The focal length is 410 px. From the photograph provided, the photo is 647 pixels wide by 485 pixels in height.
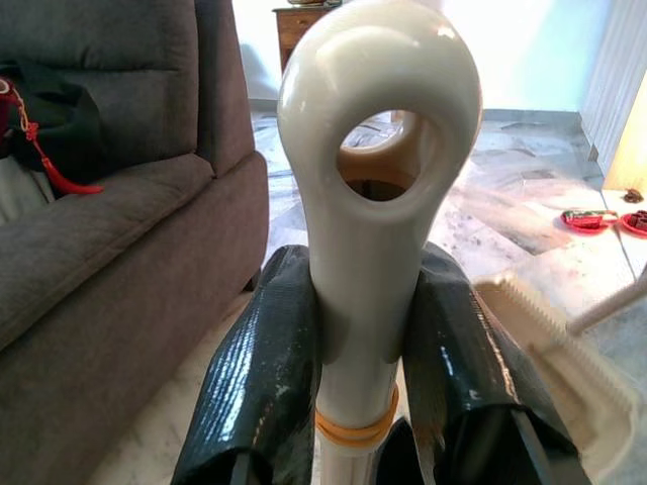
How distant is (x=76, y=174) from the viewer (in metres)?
0.791

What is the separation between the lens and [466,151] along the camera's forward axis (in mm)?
64

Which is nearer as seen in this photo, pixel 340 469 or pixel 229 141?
pixel 340 469

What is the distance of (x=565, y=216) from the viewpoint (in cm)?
156.8

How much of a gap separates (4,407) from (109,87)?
0.624 meters

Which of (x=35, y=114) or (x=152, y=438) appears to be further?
(x=152, y=438)

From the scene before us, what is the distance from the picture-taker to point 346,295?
0.240 ft

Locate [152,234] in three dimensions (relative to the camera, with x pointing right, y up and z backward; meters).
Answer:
(-0.346, 0.010, -0.804)

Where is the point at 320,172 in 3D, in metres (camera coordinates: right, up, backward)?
(-0.001, 0.010, -0.061)

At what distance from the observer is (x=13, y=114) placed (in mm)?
690

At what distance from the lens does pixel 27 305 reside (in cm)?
55.6

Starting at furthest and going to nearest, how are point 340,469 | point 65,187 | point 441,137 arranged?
1. point 65,187
2. point 340,469
3. point 441,137

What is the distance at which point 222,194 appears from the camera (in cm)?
97.8

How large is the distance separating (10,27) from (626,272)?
1803 mm

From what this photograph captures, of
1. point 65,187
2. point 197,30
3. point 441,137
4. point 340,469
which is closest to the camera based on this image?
point 441,137

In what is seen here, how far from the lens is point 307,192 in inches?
2.53

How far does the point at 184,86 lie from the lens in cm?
87.0

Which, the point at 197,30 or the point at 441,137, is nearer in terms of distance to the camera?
the point at 441,137

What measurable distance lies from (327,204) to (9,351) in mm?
669

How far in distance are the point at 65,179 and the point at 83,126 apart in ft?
0.350

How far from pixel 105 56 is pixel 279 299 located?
0.972 meters

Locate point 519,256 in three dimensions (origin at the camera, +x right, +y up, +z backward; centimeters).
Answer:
(67.6, -5.7, -143.0)

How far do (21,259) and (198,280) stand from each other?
38.4 cm
